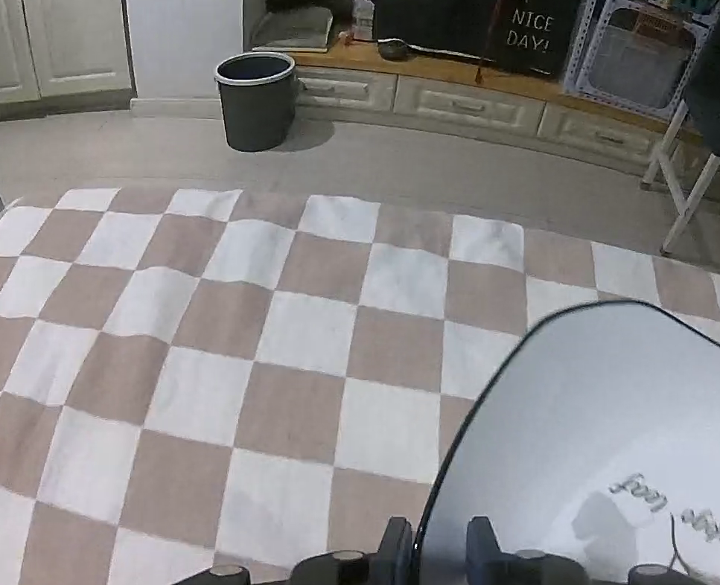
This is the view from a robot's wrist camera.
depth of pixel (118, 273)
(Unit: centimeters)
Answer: Roughly 25.7 cm from the viewpoint.
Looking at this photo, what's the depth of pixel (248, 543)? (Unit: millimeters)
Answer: Roughly 171 mm from the viewpoint.
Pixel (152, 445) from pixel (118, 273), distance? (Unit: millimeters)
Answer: The distance is about 100 mm.
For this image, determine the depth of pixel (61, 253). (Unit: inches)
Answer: Looks like 10.5 in.
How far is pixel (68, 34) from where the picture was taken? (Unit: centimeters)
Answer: It's 167.4 cm away.
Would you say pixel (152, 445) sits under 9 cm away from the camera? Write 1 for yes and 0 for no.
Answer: 0
